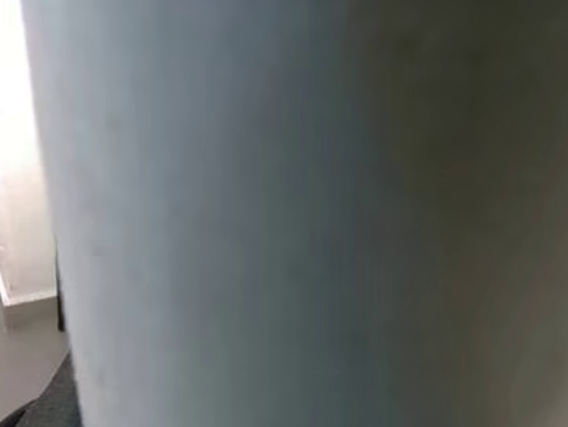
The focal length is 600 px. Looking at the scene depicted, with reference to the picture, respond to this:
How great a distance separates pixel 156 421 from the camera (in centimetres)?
5.8

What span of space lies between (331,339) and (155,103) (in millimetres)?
27

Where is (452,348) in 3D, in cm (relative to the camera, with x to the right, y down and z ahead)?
(1.5, 1.2, 5.6)

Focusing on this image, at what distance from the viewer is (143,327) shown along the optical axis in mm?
57

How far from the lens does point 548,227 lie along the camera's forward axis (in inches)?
2.18

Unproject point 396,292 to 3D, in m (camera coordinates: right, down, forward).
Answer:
(0.010, 0.007, 0.054)

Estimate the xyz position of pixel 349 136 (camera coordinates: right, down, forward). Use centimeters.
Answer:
(0.5, -0.6, 5.2)

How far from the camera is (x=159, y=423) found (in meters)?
0.058

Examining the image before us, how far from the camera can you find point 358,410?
2.22 inches

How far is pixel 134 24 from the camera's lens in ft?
0.167

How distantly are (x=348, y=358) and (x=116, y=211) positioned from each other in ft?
0.084

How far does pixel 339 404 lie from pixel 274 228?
1.8cm

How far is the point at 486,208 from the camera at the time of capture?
54 millimetres

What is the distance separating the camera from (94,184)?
56 millimetres

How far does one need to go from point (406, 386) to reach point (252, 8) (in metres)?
0.036

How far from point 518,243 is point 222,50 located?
3.1 centimetres

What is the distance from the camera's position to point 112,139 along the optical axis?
0.178ft
